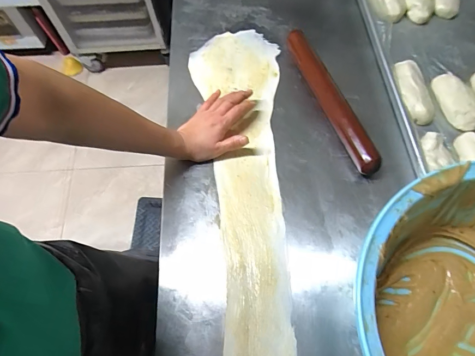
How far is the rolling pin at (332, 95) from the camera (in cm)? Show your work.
Opposite edges: (291, 31), (374, 172)
Physical size ≈ 29.3 cm
Apparent size = √((374 − 291)² + (172 − 31)²) = 164 px
Focal length ≈ 310 px
Distance = focal length × physical size / apparent size = 310 × 29.3 / 164 = 55.4 cm
